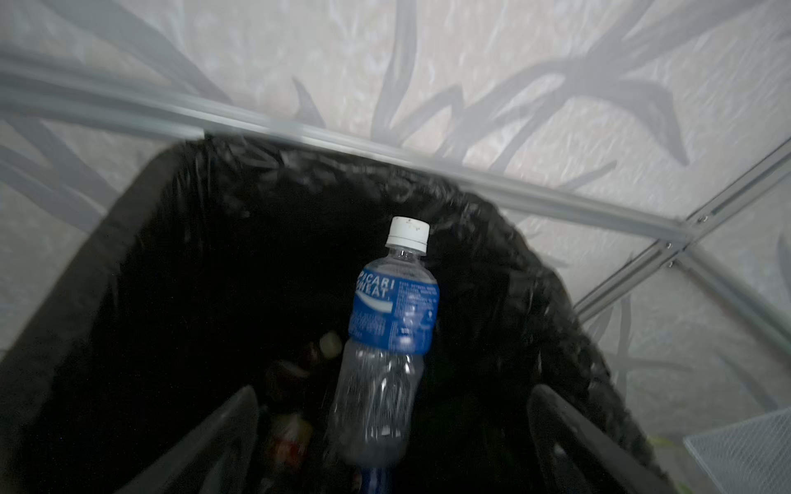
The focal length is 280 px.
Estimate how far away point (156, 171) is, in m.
0.18
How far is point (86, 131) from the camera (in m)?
0.23
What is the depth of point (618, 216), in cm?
43.6
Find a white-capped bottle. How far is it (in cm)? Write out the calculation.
Position in the image: (396, 292)
Endpoints: (349, 334), (427, 350)
Apparent size = sqrt((427 - 349)**2 + (350 - 334)**2) = 80 px
True size ~ 5.1 cm
Depth = focal length * true size / apparent size = 280 * 5.1 / 80 = 17.9 cm
